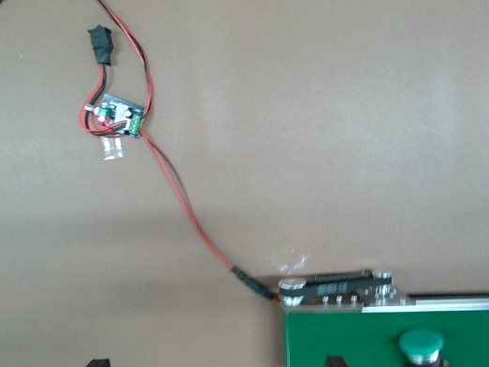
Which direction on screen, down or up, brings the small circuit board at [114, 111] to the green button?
down
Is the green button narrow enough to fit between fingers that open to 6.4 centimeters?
Yes.
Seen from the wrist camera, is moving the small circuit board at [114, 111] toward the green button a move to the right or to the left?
right
